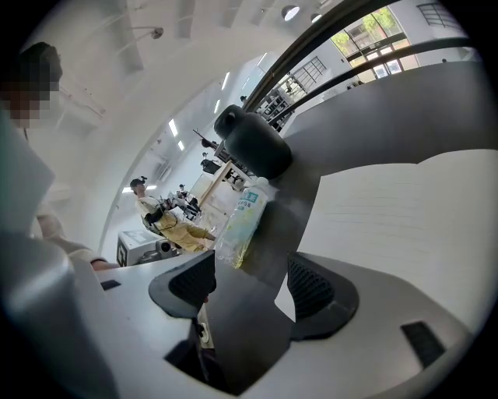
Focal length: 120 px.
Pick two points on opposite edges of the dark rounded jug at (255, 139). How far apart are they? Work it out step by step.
Actual span ≈ 12.7 cm
Opposite edges: (236, 159), (269, 125)
Span in pixels = √((269 - 236)² + (159 - 125)²) = 47 px
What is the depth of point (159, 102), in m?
1.647
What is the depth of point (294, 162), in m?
0.305
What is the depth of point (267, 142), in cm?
28.1
